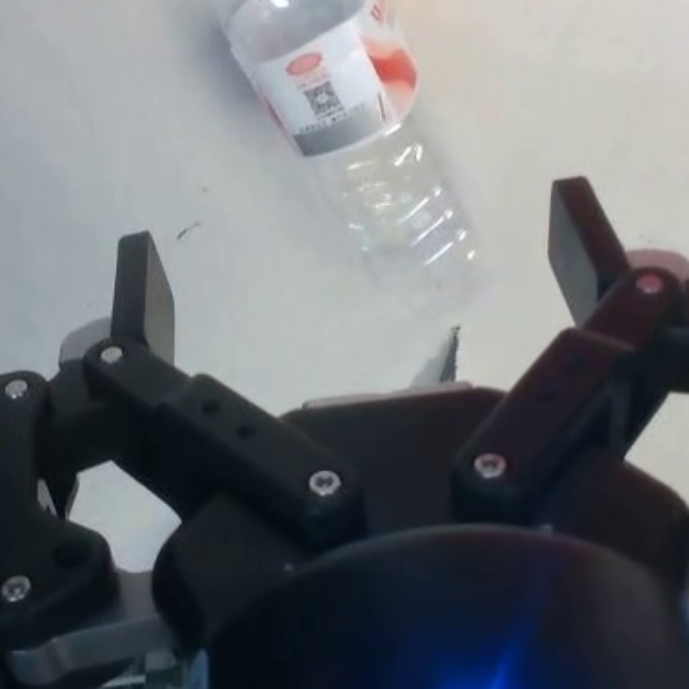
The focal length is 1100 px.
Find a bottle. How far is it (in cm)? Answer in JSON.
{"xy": [306, 15], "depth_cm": 40.8}
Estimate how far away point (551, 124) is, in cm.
50.3
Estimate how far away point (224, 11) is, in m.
0.460
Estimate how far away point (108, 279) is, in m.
0.568
